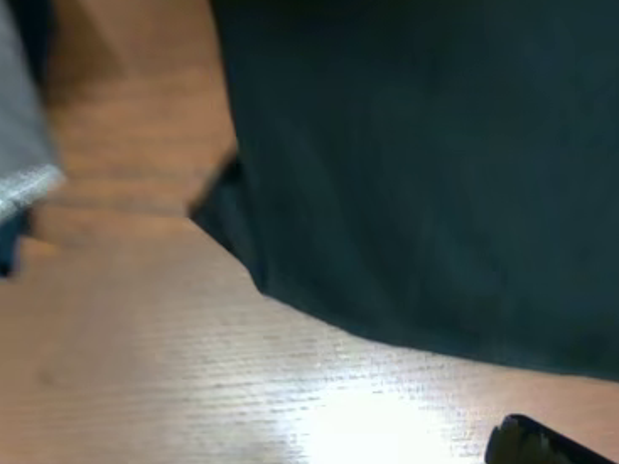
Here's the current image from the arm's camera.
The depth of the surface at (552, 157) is 24.4 centimetres.
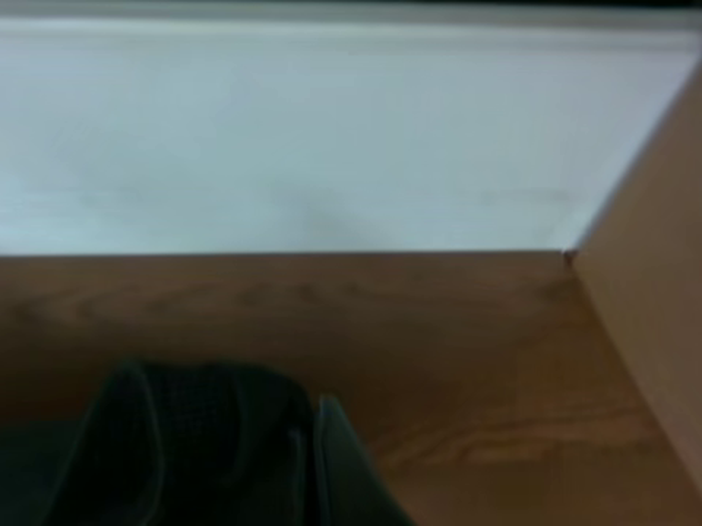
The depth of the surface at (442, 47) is 55.4 centimetres.
